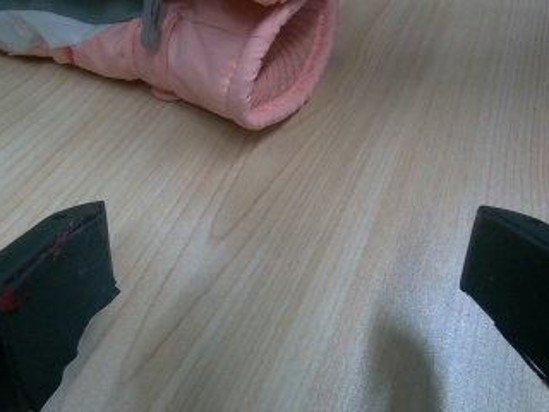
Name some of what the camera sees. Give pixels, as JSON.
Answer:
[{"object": "glove", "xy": [266, 69]}]

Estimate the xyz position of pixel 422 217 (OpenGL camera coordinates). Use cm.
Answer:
(5.2, -0.4, -13.3)

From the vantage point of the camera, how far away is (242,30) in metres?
0.12

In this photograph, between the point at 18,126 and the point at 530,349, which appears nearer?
the point at 530,349

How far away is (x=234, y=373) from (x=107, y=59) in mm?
138

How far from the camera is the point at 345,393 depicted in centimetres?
9.9

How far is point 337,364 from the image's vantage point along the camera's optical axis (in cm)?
10.3

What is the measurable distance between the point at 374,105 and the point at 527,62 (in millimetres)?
88

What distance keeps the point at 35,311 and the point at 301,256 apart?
0.260ft

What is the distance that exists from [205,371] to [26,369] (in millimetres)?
51

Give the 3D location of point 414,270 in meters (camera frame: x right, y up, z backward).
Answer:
(0.044, -0.021, -0.121)

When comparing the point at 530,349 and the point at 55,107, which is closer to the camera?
the point at 530,349

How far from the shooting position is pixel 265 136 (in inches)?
6.07

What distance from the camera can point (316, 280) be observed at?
0.12m

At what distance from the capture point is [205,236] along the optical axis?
0.12 m

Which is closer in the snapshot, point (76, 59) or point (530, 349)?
point (530, 349)

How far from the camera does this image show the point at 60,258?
2.67 inches

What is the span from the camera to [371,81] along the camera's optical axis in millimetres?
177
